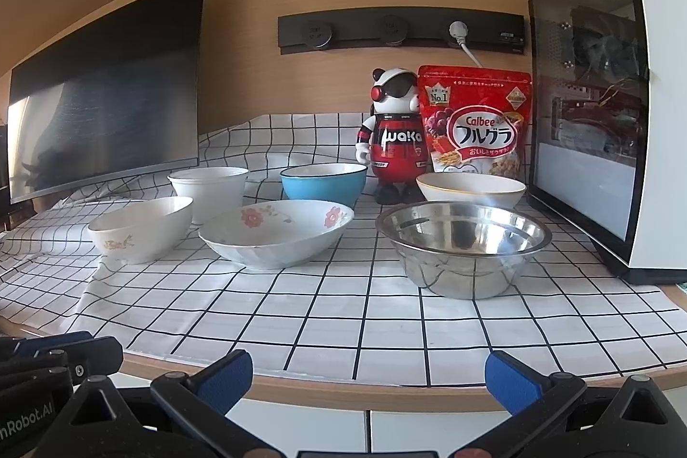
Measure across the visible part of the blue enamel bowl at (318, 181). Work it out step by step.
Physical span ≈ 12.8 cm
Opposite edges: (281, 175), (363, 186)
Span in the image = √((363 − 281)² + (186 − 175)²) = 83 px
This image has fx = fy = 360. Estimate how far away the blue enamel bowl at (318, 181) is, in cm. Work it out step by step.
Distance = focal length × physical span / span in the image = 360 × 12.8 / 83 = 55.5 cm
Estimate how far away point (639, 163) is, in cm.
27.9
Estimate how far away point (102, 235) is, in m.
0.351
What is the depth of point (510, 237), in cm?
35.8
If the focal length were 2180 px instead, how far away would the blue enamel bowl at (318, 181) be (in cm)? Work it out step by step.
Distance = focal length × physical span / span in the image = 2180 × 12.8 / 83 = 336.2 cm
